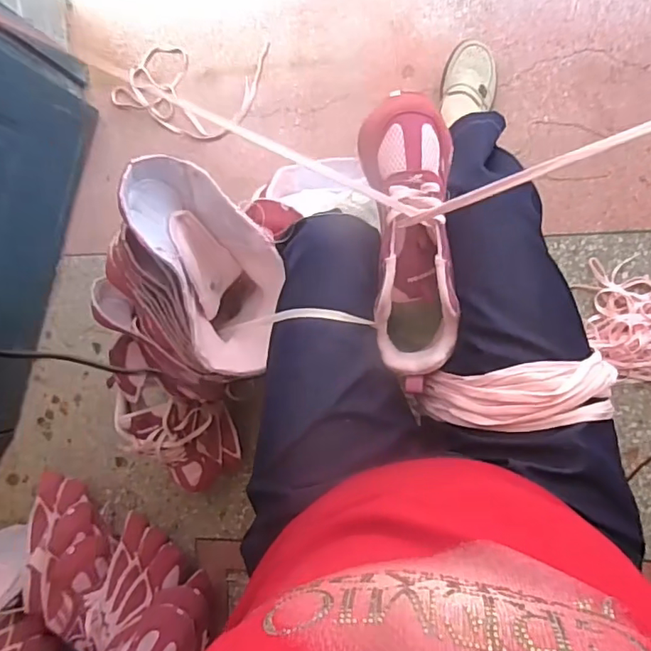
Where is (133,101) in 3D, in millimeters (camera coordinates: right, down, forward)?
(-372, -433, 1072)

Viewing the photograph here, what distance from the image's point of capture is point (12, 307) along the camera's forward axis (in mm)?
929

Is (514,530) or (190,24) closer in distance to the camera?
(514,530)

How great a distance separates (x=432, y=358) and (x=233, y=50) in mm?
802

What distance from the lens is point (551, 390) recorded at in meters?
0.459

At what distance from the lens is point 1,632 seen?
102.3 cm

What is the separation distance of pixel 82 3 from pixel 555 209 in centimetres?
101.0

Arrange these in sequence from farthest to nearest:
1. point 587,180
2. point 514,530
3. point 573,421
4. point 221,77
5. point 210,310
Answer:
1. point 221,77
2. point 587,180
3. point 210,310
4. point 573,421
5. point 514,530

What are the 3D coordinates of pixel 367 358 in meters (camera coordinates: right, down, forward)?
(0.041, 0.033, 0.528)

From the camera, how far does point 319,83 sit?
3.263ft

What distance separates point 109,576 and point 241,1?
1.081 meters

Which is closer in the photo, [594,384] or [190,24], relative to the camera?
[594,384]

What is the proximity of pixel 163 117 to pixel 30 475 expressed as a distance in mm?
762

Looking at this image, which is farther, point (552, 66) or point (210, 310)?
point (552, 66)

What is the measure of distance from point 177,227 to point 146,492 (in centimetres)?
68.5

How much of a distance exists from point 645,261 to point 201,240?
2.331ft

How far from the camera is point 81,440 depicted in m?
1.078

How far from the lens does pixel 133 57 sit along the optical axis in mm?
1094

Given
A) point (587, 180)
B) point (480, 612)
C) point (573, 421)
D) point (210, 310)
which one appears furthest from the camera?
point (587, 180)

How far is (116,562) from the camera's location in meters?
0.944

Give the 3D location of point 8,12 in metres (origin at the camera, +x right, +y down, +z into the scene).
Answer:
(-0.530, -0.525, 0.938)

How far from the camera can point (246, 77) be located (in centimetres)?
102.2

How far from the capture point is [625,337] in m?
0.840
